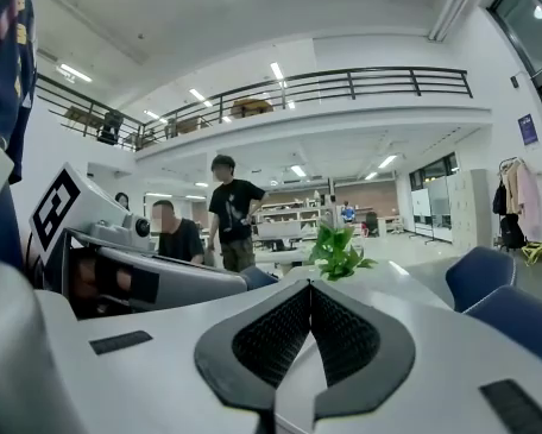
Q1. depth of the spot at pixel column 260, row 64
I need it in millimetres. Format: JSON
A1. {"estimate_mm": 4260}

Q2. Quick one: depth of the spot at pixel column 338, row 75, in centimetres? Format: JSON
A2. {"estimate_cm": 257.0}

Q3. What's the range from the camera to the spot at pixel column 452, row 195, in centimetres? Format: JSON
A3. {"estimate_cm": 272.5}

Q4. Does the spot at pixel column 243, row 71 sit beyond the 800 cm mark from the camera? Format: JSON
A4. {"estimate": false}

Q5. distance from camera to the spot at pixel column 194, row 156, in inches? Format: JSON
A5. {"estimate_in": 137.6}

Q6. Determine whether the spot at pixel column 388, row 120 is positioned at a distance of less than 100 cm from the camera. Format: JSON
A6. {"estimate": false}

